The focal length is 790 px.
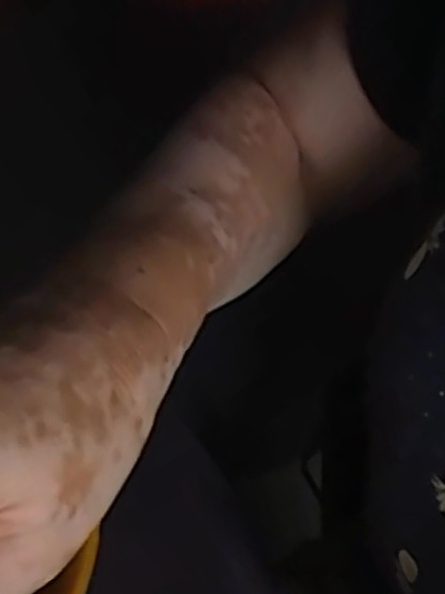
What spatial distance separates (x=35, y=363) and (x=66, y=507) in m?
0.03

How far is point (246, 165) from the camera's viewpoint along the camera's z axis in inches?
12.19

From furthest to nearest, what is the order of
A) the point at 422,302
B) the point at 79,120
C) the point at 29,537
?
1. the point at 79,120
2. the point at 422,302
3. the point at 29,537

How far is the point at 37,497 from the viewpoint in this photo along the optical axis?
6.53 inches

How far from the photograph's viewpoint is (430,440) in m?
0.26

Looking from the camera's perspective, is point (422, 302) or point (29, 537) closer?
point (29, 537)

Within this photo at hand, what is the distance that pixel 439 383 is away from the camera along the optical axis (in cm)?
24.7

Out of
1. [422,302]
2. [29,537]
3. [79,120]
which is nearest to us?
[29,537]

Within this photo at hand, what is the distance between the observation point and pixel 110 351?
19.5 cm

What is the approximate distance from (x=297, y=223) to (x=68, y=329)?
182 millimetres

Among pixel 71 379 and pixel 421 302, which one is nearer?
pixel 71 379

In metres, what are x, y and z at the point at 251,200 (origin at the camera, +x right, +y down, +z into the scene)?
(0.011, -0.036, 0.303)

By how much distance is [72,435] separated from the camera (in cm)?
17.4

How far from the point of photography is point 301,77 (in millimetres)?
326

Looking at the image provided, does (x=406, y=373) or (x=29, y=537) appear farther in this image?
(x=406, y=373)

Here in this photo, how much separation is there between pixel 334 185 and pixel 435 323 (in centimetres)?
12.5

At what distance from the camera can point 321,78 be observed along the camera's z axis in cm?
32.4

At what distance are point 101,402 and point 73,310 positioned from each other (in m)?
0.03

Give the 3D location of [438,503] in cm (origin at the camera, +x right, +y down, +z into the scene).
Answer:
(7.3, 7.0, 26.2)

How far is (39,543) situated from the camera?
0.546ft

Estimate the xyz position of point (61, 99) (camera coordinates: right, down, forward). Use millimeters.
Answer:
(-158, -192, 802)

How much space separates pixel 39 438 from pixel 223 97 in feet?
0.68

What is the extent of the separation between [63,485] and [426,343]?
0.431 ft
